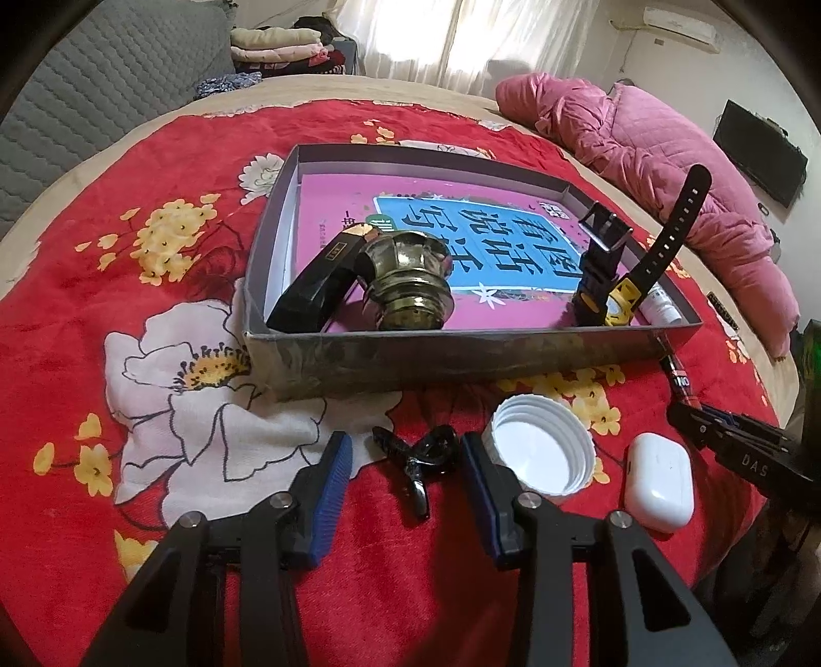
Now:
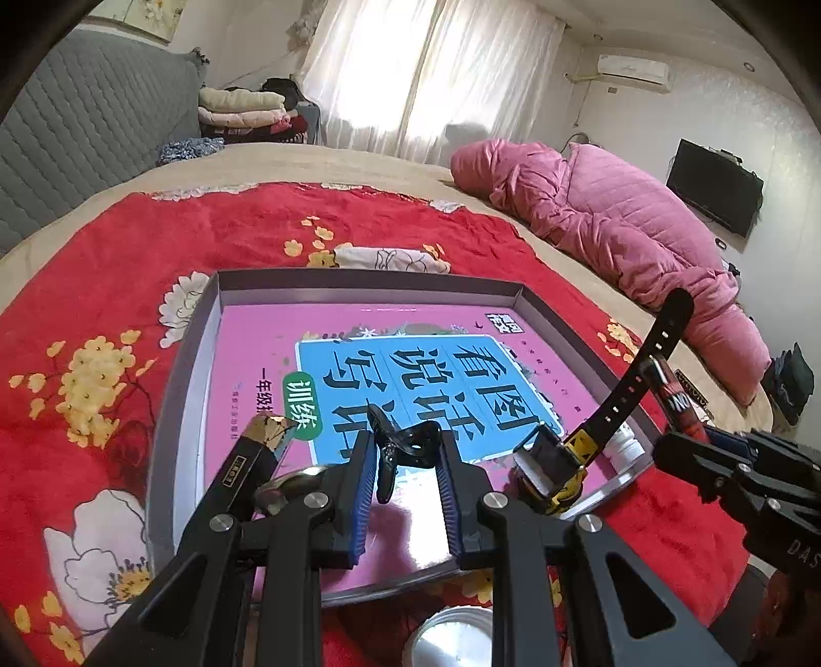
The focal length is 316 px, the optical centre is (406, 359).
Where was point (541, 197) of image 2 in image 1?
[585, 128]
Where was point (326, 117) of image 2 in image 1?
[363, 51]
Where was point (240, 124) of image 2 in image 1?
[276, 59]
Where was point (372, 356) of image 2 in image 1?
[442, 210]
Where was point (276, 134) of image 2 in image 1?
[315, 66]
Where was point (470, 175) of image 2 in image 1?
[515, 103]
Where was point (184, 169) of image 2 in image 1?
[228, 97]
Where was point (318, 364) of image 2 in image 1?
[396, 211]
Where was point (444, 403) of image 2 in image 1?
[507, 246]
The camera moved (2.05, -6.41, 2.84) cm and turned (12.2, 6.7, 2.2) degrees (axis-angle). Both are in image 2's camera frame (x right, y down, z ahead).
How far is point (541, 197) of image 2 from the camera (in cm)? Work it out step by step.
Same point in image 1: (585, 128)
Lens distortion: too large to triangulate
Estimated depth ≈ 75.2 cm
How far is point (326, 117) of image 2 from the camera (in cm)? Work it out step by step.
Same point in image 1: (363, 51)
Lens distortion: too large to triangulate
Estimated depth ≈ 196.3 cm
